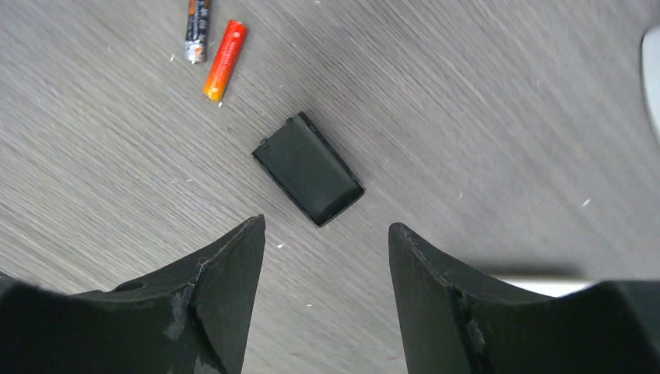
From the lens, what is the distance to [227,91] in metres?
0.19

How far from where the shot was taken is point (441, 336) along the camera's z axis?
7.7 cm

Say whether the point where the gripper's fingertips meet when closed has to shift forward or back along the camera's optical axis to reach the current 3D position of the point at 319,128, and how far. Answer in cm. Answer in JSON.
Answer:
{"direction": "forward", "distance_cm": 5.2}

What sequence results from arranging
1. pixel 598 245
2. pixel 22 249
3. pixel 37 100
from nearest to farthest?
pixel 37 100 → pixel 22 249 → pixel 598 245

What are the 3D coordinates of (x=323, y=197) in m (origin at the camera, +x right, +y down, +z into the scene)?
(-0.005, 0.006, 0.211)

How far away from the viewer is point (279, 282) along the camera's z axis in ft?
0.75

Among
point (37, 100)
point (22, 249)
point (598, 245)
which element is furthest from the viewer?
point (598, 245)

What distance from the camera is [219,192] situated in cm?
20.7

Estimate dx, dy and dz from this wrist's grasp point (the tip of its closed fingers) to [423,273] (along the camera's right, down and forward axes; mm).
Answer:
(28, 6, -58)

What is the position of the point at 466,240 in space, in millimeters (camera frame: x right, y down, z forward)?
(92, 36, 231)

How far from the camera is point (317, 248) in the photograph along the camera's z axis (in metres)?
0.22

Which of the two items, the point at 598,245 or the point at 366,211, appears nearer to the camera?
the point at 366,211

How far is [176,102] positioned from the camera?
0.624ft

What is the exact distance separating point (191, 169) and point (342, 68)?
10.7 cm

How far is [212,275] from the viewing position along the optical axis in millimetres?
85

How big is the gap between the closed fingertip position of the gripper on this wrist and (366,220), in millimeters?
75

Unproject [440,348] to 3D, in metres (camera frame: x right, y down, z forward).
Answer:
(0.025, 0.037, 0.078)

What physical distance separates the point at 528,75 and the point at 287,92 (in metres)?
0.15

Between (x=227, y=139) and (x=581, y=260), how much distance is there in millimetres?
261

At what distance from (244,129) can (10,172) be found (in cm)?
13.7

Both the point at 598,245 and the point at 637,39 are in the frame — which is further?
the point at 598,245

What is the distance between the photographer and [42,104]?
0.605 ft

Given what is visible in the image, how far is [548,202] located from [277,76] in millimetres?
197

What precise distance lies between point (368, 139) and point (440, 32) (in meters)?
0.07

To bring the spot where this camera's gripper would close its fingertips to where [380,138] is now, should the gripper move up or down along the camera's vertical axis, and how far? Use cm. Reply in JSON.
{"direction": "up", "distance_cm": 4.7}

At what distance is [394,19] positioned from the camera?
0.19 metres
